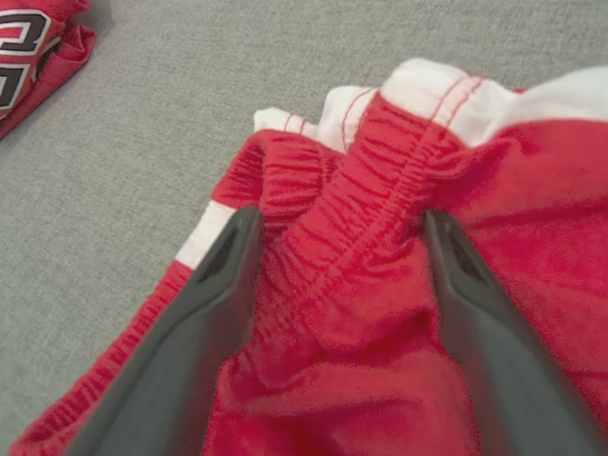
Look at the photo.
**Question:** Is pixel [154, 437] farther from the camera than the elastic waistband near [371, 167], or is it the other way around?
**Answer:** The elastic waistband near [371, 167], it's more distant.

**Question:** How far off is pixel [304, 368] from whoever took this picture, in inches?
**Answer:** 4.5 inches, roughly.

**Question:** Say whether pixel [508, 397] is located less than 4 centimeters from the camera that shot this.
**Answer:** no

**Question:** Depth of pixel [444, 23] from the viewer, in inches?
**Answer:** Estimated at 6.0 inches.

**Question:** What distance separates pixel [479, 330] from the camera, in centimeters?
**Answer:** 7.8 centimeters, roughly.

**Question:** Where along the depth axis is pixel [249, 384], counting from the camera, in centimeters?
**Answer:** About 11.3 centimeters from the camera.

